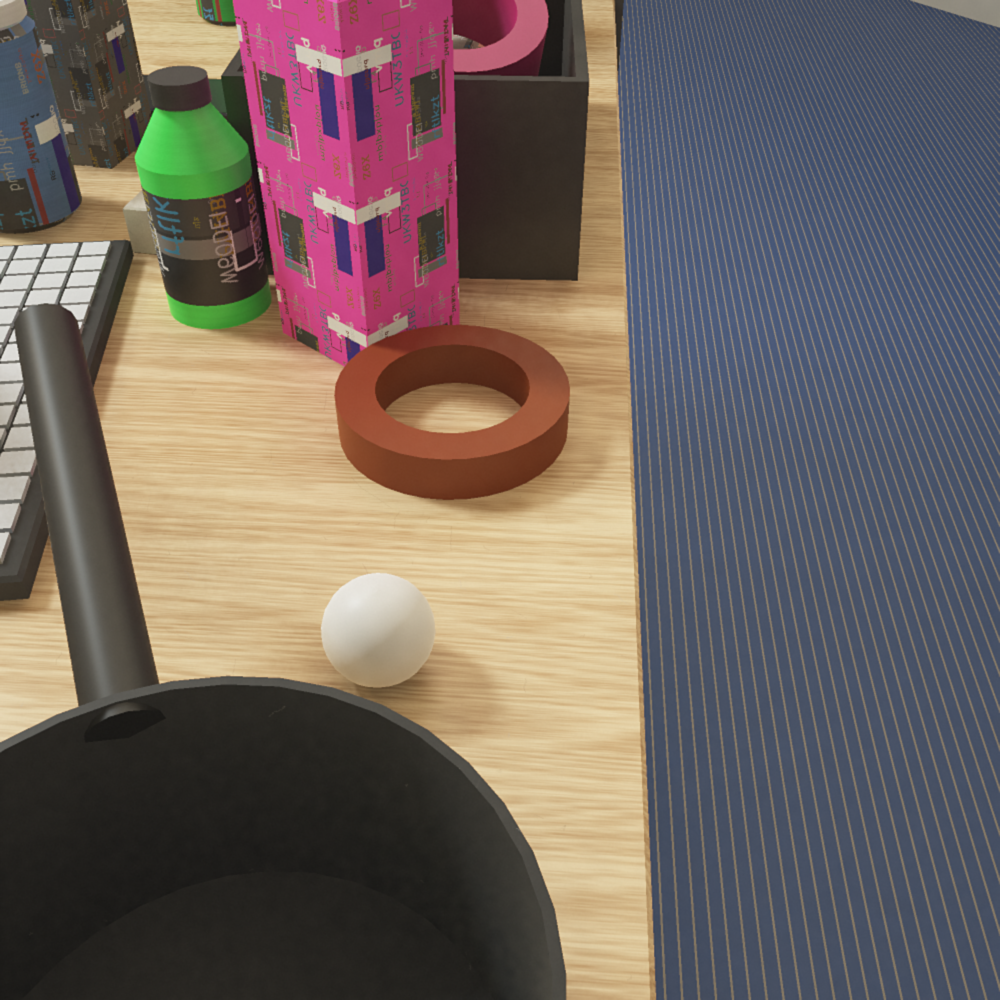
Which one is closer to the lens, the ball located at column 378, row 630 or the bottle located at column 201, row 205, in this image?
the ball
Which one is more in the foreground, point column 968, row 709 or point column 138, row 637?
point column 138, row 637
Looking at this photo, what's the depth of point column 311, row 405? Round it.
0.54 m
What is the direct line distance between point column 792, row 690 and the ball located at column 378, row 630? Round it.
1.16 m
